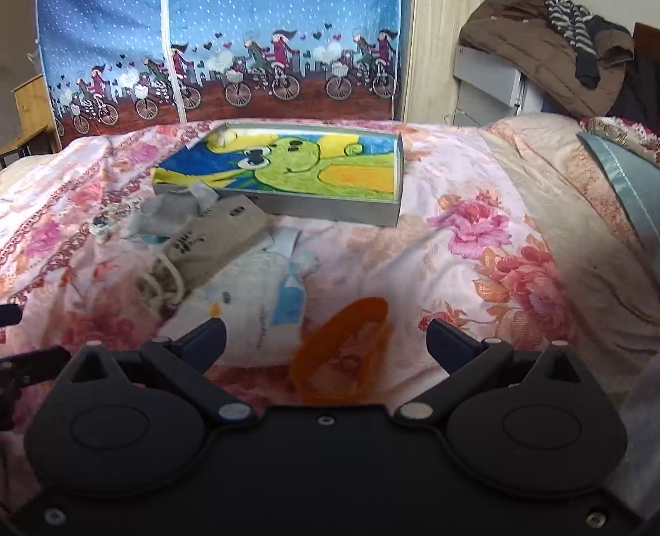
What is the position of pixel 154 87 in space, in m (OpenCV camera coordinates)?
(-0.675, -0.669, 0.883)

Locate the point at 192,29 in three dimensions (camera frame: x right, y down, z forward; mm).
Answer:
(-496, -830, 771)

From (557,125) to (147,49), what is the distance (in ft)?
4.42

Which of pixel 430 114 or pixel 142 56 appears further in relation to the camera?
pixel 430 114

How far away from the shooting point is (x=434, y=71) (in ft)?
3.46

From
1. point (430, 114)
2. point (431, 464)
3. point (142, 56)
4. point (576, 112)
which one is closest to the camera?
point (431, 464)

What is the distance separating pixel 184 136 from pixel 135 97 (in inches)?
23.64

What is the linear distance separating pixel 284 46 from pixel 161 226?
960mm

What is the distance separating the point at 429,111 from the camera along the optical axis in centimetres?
117.6

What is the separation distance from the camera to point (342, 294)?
296 millimetres

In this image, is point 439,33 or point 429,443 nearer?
point 429,443

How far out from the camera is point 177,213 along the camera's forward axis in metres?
0.32

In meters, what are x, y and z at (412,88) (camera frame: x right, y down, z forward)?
(0.333, -0.739, 1.115)

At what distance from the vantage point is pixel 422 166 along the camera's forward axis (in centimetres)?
47.3

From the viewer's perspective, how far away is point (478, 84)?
84.9 centimetres

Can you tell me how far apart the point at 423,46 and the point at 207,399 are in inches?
53.43

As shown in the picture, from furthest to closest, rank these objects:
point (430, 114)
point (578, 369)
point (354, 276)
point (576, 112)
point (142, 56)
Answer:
point (430, 114) → point (142, 56) → point (576, 112) → point (354, 276) → point (578, 369)

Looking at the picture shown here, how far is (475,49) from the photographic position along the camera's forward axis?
2.590ft

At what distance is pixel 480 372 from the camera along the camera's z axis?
7.3cm

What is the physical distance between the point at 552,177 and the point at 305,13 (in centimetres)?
97.5

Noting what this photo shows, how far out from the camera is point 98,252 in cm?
33.5

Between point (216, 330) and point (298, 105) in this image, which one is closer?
point (216, 330)

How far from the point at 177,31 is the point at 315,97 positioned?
610 mm
